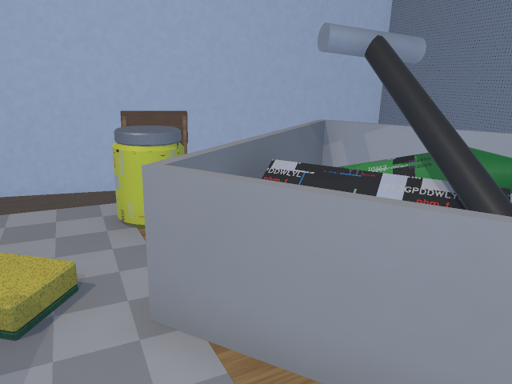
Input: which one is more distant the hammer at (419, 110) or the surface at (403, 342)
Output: Seen from the camera, of the hammer at (419, 110) and the surface at (403, 342) the further one is the hammer at (419, 110).
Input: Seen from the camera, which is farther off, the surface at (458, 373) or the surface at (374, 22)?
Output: Comparing how far the surface at (458, 373) and the surface at (374, 22) are from the camera, the farther is the surface at (374, 22).
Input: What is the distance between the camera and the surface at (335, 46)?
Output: From the look of it, the surface at (335, 46) is 37.3 cm from the camera.
